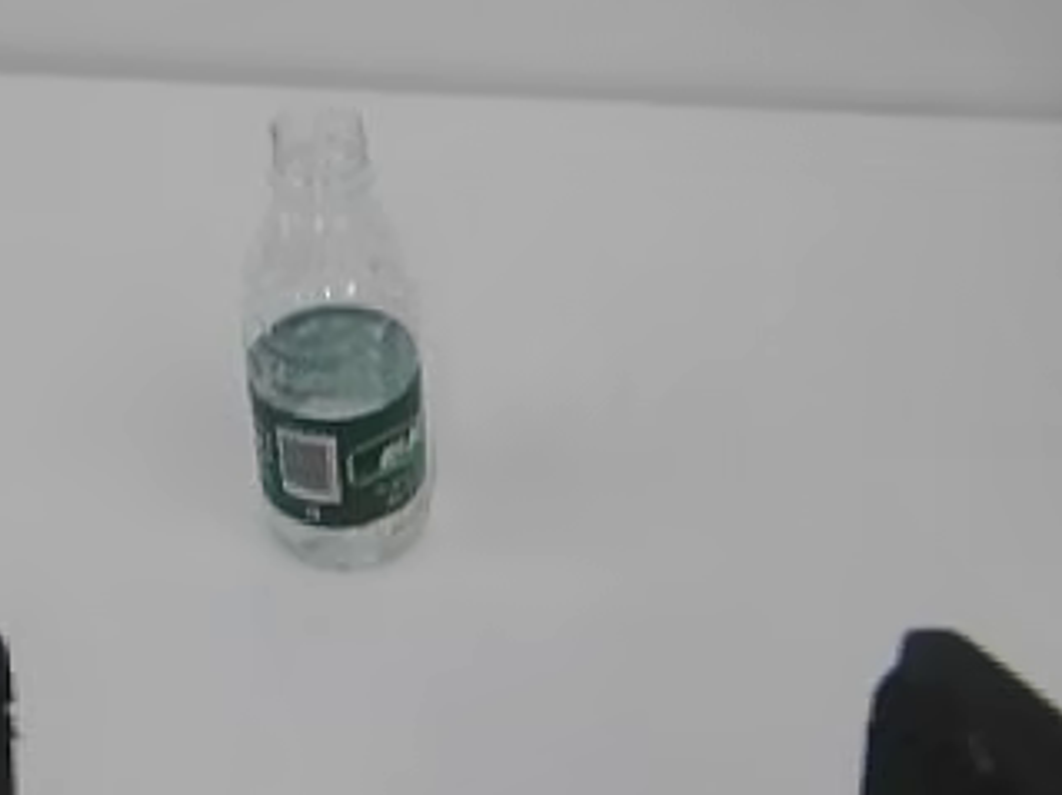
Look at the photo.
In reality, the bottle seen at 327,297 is 5 centimeters wide.
